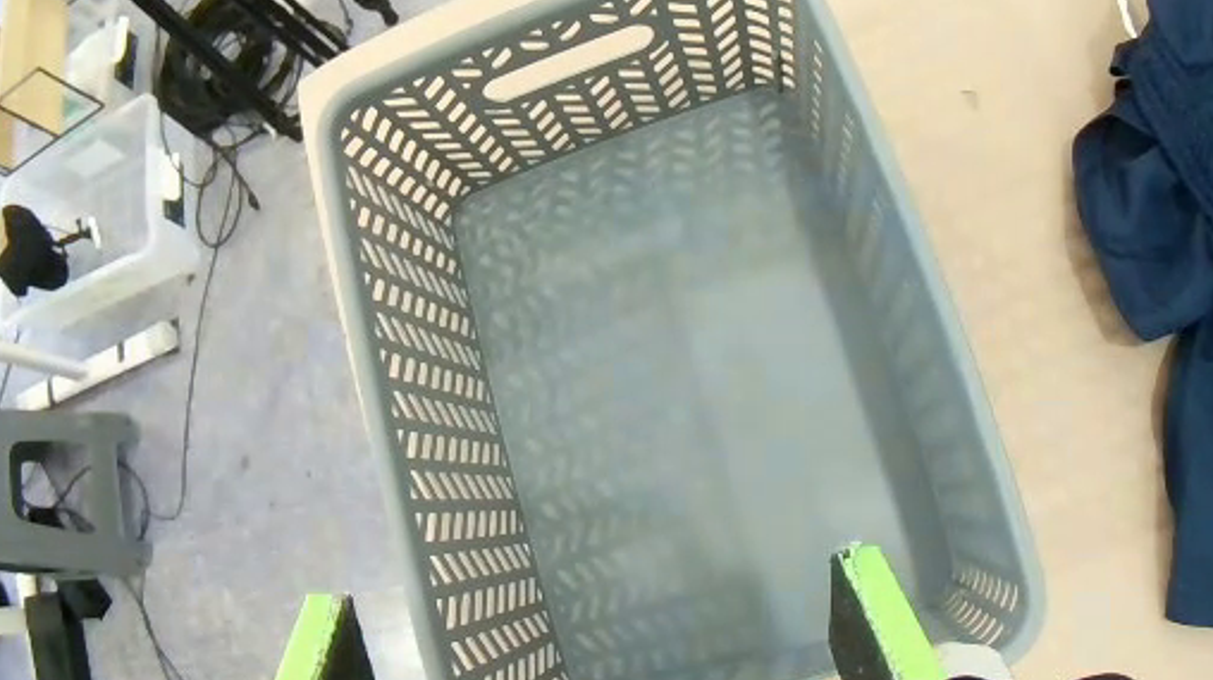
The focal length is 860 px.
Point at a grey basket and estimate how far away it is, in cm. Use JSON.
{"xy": [665, 366], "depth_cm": 43.2}
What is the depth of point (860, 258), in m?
0.399
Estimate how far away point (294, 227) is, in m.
1.571
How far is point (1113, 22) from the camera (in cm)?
40.8
